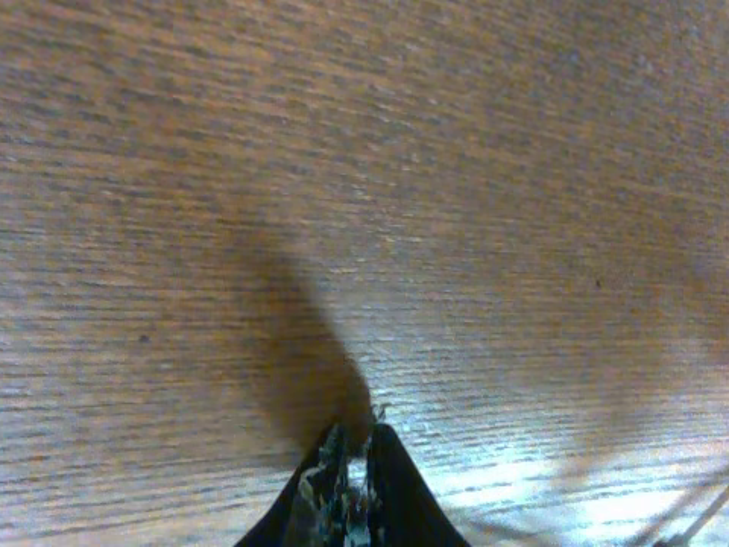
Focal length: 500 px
Input: dist point x=453, y=160 to point x=374, y=427?
A: 5.2 cm
B: 8.5 cm
Output: A: 5.2 cm
Input: whether point x=453, y=160 is farther from the viewer than point x=412, y=509
A: No
B: Yes
Output: B: Yes
Input: Find the distance between point x=615, y=263 and point x=492, y=234.
A: 1.6 cm
B: 3.4 cm
Output: B: 3.4 cm
